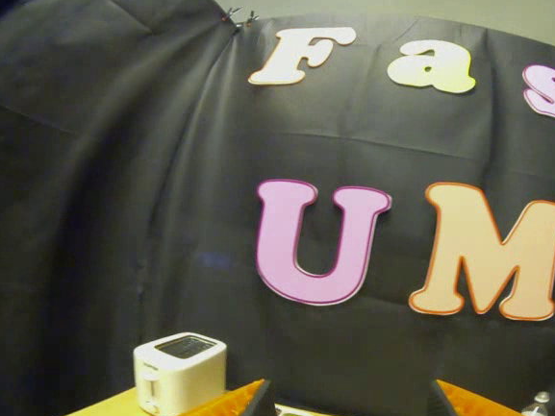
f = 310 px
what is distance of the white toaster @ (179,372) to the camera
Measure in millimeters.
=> 449 mm
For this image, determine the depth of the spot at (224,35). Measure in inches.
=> 37.0 in
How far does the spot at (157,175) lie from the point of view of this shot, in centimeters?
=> 82.8 cm
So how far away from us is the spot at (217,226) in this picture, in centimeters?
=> 76.5 cm
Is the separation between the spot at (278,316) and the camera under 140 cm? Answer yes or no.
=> Yes
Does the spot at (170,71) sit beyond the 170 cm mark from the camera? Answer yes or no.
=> No
